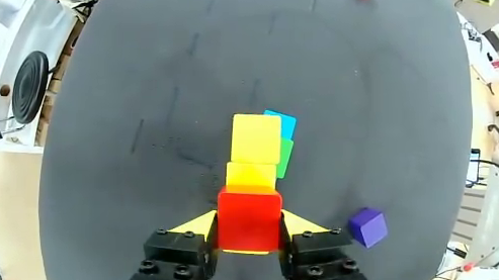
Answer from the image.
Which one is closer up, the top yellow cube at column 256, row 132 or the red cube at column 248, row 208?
red cube
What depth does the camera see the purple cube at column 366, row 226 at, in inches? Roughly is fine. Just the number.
7
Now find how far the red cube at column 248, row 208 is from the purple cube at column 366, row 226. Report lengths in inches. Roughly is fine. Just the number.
6
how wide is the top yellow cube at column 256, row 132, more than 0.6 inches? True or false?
True.
